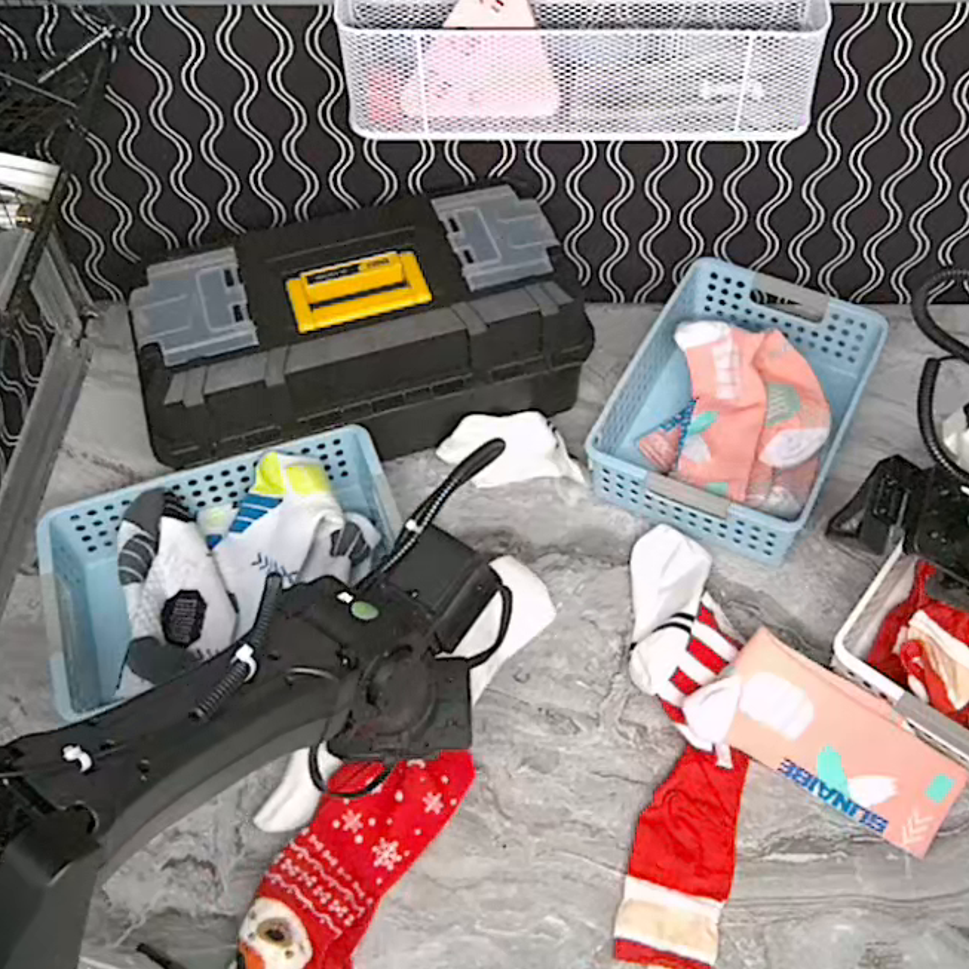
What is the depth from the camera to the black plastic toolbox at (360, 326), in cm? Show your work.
True size ≈ 21.1 cm
Edge pixels: (342, 215), (379, 437)
Apparent size = √((379 − 342)² + (437 − 215)²) = 225 px
Focal length ≈ 1110 px
Depth = focal length × true size ÷ apparent size = 1110 × 21.1 ÷ 225 = 104.1 cm
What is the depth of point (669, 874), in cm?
84.8
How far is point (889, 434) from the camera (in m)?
1.126
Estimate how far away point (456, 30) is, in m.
0.919
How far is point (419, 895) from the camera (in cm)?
84.4
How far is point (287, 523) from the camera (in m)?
0.961
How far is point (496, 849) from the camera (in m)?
0.868
